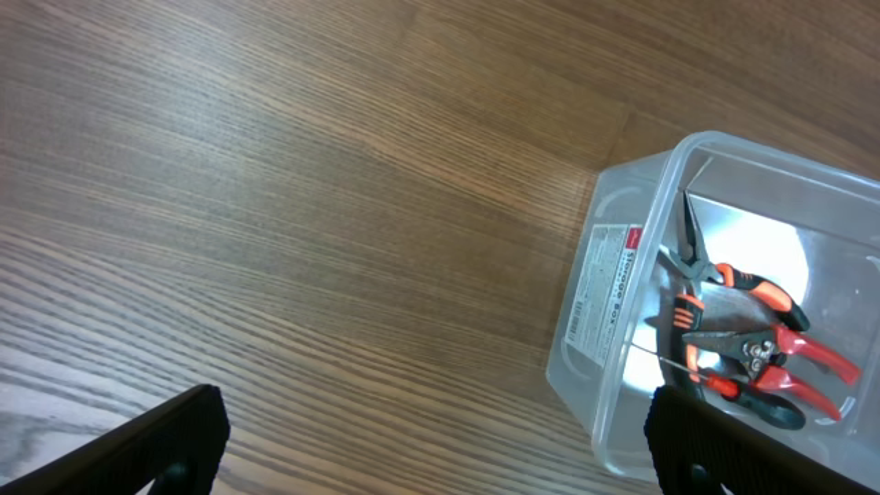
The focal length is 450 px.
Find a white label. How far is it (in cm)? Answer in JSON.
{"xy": [609, 259], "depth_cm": 26.1}
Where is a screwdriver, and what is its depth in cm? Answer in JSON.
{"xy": [772, 406], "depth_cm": 33.5}
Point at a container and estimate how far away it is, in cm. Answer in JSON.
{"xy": [787, 211], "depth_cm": 34.5}
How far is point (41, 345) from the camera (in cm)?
27.3
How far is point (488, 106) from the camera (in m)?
0.302
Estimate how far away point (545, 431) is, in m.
0.331
